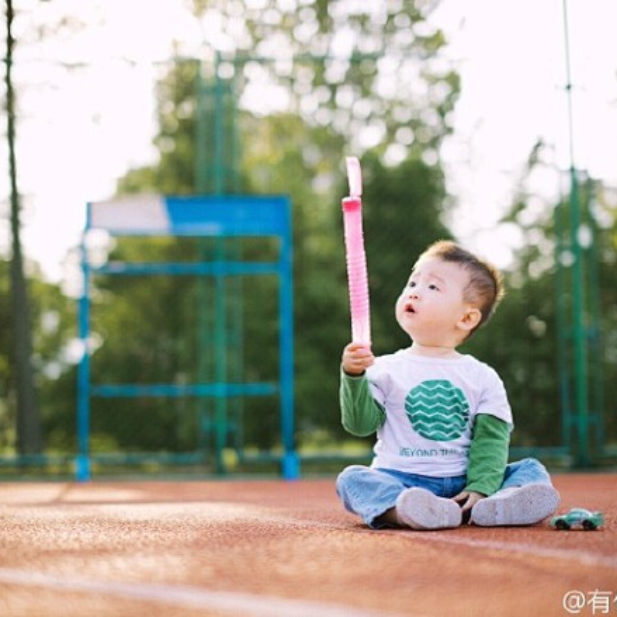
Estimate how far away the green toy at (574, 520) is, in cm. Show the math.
Opposite edges: (551, 519), (604, 519)
True size ≈ 13.6 cm
Size in the image = 604 − 551 = 53 px
Focal length ≈ 1020 px
Distance = focal length × true size ÷ size in the image = 1020 × 13.6 ÷ 53 = 261.7 cm
